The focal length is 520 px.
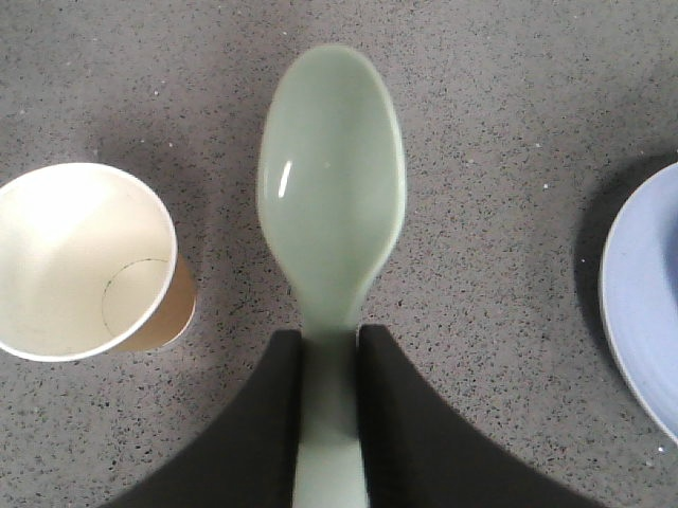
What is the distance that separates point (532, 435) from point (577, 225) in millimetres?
150

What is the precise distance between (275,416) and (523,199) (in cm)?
34.4

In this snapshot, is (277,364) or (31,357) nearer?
(277,364)

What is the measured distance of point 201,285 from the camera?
35.5cm

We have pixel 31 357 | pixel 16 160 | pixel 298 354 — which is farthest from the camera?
pixel 16 160

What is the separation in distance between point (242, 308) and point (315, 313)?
0.24 meters

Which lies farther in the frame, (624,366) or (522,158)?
(522,158)

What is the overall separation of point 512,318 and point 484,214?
0.08 m

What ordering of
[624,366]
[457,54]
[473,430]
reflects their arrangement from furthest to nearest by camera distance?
[457,54] > [624,366] > [473,430]

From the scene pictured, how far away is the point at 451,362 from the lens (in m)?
0.34

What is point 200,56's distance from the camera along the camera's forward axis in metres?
0.41

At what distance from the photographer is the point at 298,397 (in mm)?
102

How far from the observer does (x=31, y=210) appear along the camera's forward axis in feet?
0.81

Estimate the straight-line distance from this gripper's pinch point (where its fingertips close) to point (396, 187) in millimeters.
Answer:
44

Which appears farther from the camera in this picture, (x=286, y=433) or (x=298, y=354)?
(x=298, y=354)

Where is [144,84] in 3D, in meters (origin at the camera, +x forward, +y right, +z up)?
(0.400, -0.141, 0.112)

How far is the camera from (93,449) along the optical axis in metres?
0.32

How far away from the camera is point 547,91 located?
41.8 cm

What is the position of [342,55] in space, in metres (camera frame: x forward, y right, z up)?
(0.129, 0.003, 0.044)

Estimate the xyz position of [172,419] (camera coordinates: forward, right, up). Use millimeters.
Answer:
(325, -98, -116)

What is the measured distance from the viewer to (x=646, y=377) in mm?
333

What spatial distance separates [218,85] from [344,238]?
12.44 inches

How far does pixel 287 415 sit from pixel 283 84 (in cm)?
8.0

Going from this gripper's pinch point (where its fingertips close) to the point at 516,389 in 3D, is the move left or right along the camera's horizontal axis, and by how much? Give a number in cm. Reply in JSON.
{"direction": "right", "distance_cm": 12.0}

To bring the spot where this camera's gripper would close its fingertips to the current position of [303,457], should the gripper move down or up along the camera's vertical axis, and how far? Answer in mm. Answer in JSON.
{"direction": "down", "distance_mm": 21}

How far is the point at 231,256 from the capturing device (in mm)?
361

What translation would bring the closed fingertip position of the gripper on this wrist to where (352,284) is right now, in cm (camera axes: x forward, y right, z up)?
(0.2, 0.5, 1.8)
